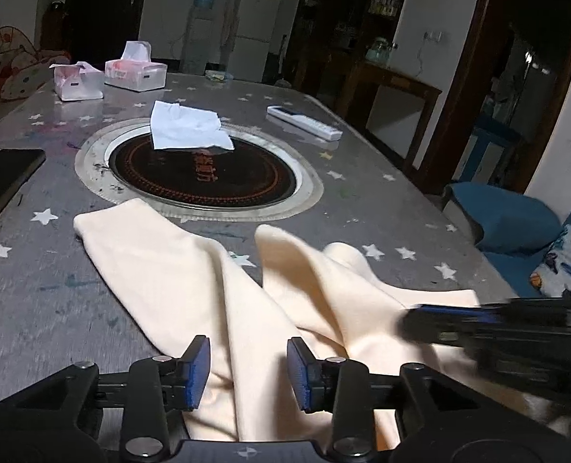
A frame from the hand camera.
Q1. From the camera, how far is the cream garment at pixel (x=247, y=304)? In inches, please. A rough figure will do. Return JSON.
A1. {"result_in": 7}

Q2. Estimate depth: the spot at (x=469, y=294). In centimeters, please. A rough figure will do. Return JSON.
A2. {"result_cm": 31}

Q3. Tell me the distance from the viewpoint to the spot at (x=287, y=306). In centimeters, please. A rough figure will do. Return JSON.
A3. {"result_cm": 21}

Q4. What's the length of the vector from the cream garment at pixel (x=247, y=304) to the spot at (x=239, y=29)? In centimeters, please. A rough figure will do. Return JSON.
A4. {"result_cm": 451}

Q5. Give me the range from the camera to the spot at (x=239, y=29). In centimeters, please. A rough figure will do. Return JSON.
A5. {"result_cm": 388}

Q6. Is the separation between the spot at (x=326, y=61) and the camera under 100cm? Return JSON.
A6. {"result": false}

